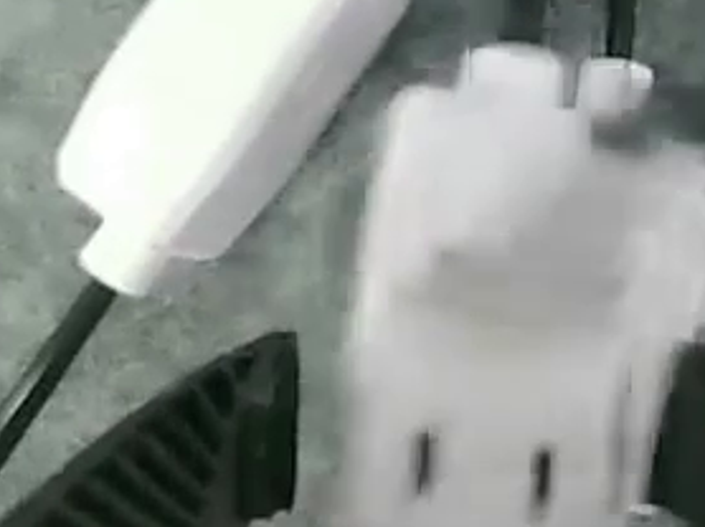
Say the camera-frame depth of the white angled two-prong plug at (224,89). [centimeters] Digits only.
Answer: 14.1
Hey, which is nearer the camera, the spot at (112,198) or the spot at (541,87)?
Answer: spot at (541,87)
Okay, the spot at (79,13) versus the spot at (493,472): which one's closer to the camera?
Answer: spot at (493,472)
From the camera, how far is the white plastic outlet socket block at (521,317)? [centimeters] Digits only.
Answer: 12.1
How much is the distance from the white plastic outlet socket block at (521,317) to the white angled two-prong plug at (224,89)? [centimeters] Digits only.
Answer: 4.8
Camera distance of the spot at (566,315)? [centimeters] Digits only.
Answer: 12.1
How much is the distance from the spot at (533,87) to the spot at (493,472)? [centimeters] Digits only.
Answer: 4.2
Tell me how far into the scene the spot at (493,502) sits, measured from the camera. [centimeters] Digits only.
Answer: 12.3
